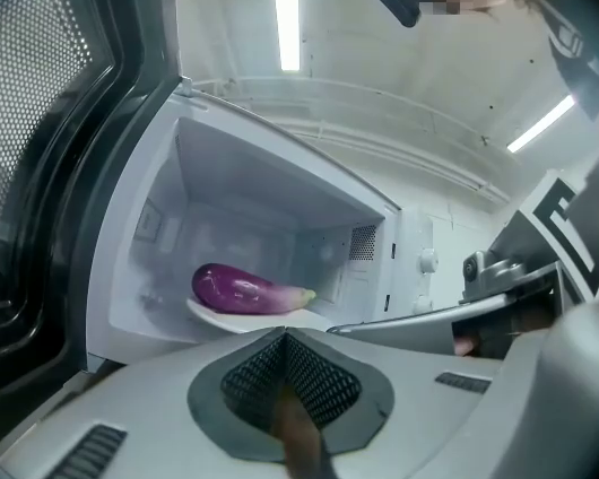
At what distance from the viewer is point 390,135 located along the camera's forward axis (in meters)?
2.220

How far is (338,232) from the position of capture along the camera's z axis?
31.3cm

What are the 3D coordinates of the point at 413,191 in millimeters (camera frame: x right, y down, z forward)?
(1803, -759, 2403)

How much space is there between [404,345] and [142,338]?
16.2 centimetres

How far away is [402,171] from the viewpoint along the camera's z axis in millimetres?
2475

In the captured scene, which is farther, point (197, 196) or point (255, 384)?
point (197, 196)

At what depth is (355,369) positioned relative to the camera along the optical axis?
0.182ft

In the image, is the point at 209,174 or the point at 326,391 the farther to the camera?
the point at 209,174

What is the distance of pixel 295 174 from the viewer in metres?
0.176

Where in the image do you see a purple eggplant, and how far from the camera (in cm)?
[243, 288], 15.2 cm

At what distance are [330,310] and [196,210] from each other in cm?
33.2

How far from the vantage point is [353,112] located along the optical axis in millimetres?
2136

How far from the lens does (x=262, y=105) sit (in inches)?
85.46

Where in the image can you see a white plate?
(223,318)

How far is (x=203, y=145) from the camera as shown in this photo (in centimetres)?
14.2

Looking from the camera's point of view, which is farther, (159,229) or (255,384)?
(159,229)

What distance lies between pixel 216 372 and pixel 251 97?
10.195ft

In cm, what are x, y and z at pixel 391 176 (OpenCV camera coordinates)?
(145.3, -98.4, 244.0)

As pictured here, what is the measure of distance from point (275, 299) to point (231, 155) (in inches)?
6.23
